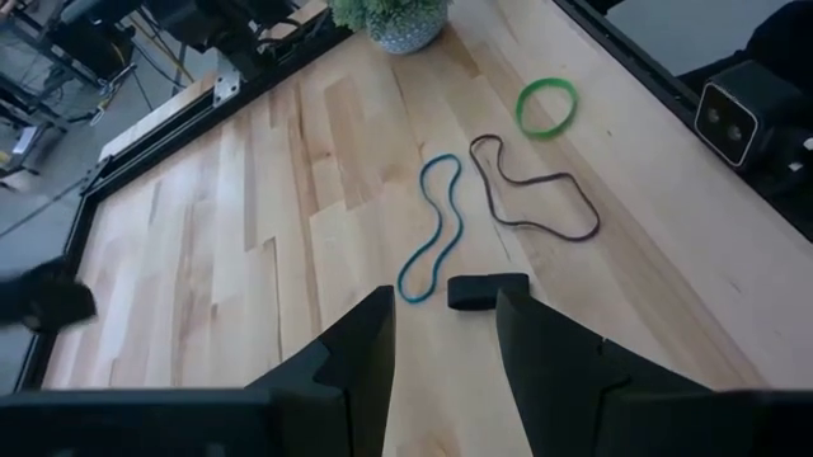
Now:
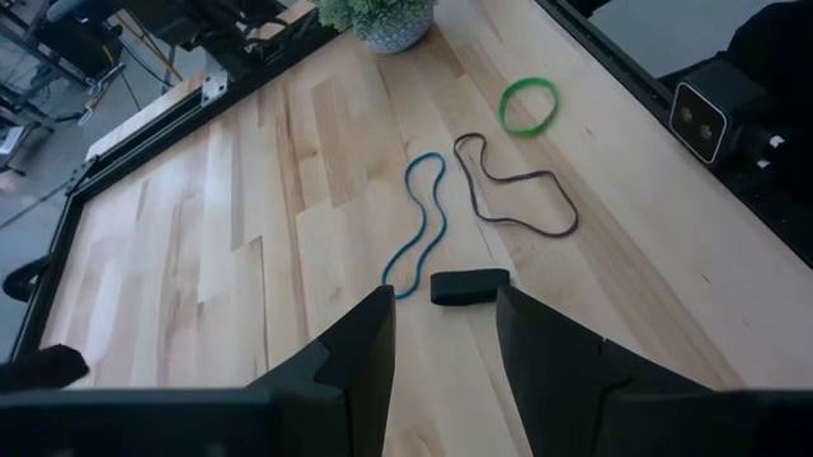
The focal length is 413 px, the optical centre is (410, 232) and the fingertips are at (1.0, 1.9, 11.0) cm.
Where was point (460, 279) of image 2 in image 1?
[478, 283]
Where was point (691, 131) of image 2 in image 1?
[718, 133]
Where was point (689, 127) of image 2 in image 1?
[715, 129]
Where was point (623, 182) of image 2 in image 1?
[644, 184]
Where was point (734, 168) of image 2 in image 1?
[762, 169]
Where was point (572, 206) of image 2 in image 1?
[592, 209]
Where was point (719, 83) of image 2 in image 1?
[749, 83]
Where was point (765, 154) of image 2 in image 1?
[798, 156]
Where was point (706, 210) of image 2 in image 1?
[733, 213]
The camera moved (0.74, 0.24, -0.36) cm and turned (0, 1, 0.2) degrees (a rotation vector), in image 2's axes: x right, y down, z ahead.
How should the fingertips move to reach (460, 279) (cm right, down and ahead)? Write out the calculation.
In image 1: (478, 283)
Lens distortion: small
With the camera's turn undone = (478, 283) rotated by (0, -1, -0.2) degrees = (471, 283)
Parallax in x = 471 - 460 = 11 px
Pixels from centre = 471 - 410 = 61 px
Depth = (focal length · move right - pixels from centre · move ahead) / parallax = (413 · 0.74 - 61 · (-0.36)) / 11 = (305.62 - (-21.96)) / 11 = 327.58 / 11 = 29.8 cm
Right of the camera = (x - centre x) · depth / focal length = (460 - 410) · 29.8 / 413 = 3.6 cm
Down from the camera = (y - centre y) · depth / focal length = (279 - 232) · 29.8 / 413 = 3.4 cm
Offset = (right, down, depth) - fingertips = (3.6, 3.4, 29.8) - (1.0, 1.9, 11.0) = (2.6, 1.5, 18.8) cm
Would the fingertips close on that exact spot? no
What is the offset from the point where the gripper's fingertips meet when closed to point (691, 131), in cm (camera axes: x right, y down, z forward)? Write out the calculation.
In image 1: (718, 133)
Lens distortion: small
With the camera's turn undone = (718, 133) rotated by (0, -1, -0.2) degrees = (707, 133)
Parallax in x = 707 - 691 = 16 px
Pixels from centre = 707 - 410 = 297 px
Depth = (focal length · move right - pixels from centre · move ahead) / parallax = (413 · 0.74 - 297 · (-0.36)) / 16 = (305.62 - (-106.92)) / 16 = 412.54 / 16 = 25.8 cm
Right of the camera ≈ 17.8 cm
Down from the camera ≈ -6.4 cm
Offset = (right, down, depth) - fingertips = (17.8, -6.4, 25.8) - (1.0, 1.9, 11.0) = (16.8, -8.3, 14.8) cm
Would the fingertips close on that exact spot? no
